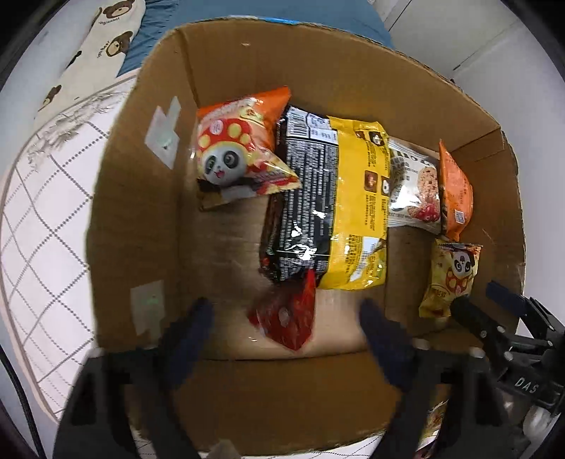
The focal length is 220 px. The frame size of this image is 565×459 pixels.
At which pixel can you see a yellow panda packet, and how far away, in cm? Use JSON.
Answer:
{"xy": [450, 278], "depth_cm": 16.4}

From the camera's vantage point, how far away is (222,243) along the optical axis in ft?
0.558

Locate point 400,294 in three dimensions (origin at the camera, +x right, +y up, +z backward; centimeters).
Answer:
(12.1, -5.9, -19.4)

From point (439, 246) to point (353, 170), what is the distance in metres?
0.118

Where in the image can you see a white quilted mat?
[39,219]

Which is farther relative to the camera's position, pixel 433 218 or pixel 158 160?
pixel 433 218

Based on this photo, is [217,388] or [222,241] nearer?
[217,388]

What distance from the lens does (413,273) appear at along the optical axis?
19.6cm

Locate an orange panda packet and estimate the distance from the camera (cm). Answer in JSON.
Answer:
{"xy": [239, 148], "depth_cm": 13.0}

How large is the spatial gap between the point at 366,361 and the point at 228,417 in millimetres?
123

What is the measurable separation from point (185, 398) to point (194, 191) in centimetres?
15.6

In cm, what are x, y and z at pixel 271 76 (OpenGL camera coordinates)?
(-0.8, 12.4, -13.6)

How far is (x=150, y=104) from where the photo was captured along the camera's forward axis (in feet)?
0.301

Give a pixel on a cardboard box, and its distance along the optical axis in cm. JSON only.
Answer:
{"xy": [141, 197], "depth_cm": 10.3}

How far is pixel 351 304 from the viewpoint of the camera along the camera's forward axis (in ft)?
0.607

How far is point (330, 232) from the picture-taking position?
0.497 ft

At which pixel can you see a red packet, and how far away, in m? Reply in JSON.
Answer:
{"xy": [285, 317], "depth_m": 0.140}

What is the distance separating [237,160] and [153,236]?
73 mm

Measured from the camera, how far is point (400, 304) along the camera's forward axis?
0.633ft

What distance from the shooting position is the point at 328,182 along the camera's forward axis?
152mm

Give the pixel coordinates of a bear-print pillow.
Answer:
[91, 53]

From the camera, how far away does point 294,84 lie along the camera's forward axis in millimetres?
145
